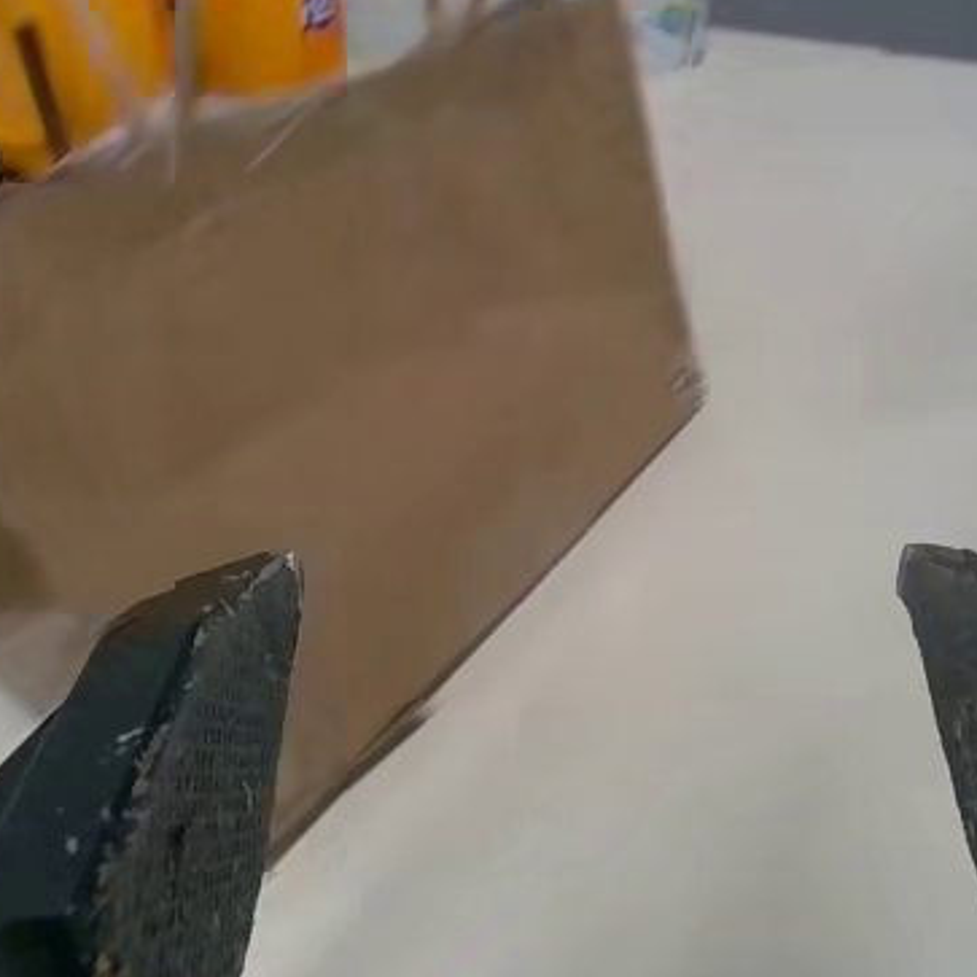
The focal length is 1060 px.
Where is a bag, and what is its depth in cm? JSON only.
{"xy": [305, 324], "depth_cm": 21.8}
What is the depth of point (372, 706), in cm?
22.8
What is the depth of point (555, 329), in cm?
27.6
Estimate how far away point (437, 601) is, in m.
0.24
